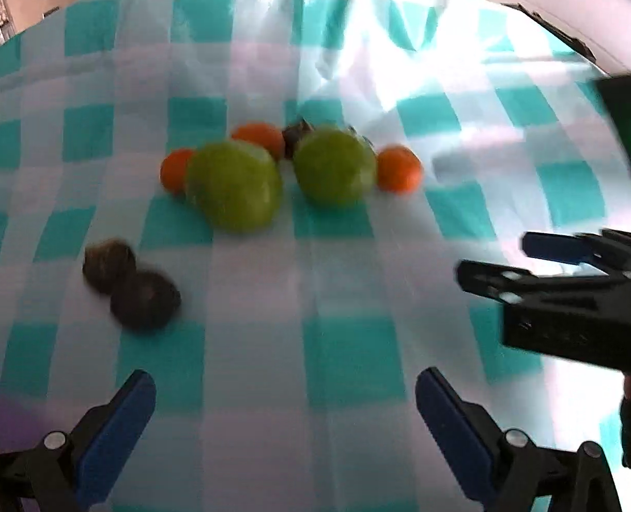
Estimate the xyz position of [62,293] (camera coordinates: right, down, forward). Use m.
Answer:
(-0.186, 0.024, 0.180)

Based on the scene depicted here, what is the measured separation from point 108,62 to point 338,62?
219mm

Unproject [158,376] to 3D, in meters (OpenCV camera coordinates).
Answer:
(-0.089, 0.068, 0.157)

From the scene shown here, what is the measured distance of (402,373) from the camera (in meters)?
0.170

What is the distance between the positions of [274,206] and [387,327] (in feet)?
0.349

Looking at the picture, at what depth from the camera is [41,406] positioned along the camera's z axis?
131 mm

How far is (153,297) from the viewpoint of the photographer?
0.538 feet

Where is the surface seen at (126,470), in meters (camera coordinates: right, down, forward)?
(-0.102, 0.117, 0.122)

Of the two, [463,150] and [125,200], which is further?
[463,150]

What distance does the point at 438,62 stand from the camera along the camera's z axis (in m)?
0.273

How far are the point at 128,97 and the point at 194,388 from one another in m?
0.265

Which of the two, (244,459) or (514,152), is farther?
(514,152)

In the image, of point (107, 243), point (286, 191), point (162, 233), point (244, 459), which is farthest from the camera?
point (286, 191)

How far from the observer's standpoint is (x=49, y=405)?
5.24 inches

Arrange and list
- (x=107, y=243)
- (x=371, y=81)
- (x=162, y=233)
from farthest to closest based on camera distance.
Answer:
(x=371, y=81) → (x=162, y=233) → (x=107, y=243)

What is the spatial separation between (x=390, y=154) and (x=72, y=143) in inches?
11.81

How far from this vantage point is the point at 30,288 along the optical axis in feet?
0.585

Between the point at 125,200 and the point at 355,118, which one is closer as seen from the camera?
the point at 125,200

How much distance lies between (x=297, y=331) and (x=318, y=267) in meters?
0.046

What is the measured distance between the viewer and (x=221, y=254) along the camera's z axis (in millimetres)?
208

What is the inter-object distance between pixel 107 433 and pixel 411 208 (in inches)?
9.48

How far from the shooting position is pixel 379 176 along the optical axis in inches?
9.79

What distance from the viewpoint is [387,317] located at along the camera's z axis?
189mm
